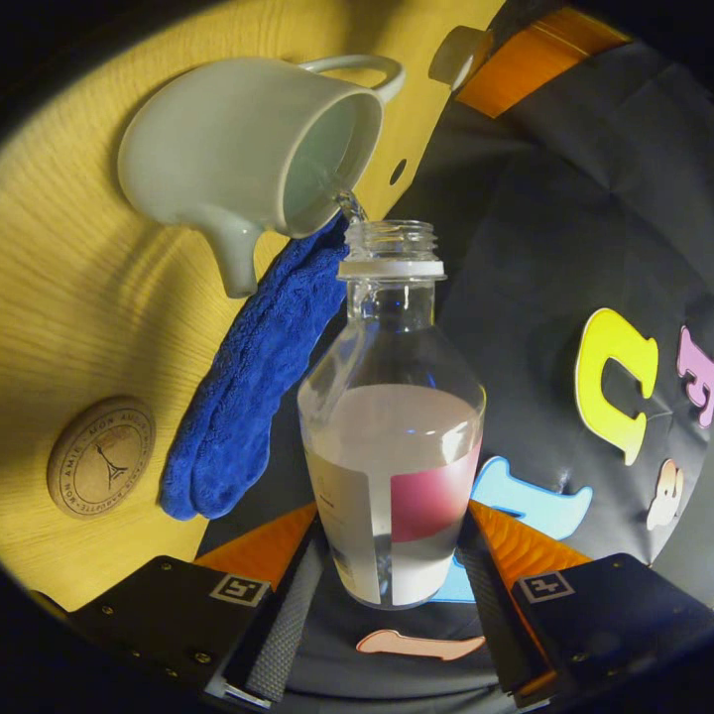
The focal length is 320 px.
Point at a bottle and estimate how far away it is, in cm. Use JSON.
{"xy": [390, 398], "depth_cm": 7.8}
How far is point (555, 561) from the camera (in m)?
0.073
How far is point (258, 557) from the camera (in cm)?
8.1
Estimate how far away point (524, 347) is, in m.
0.466
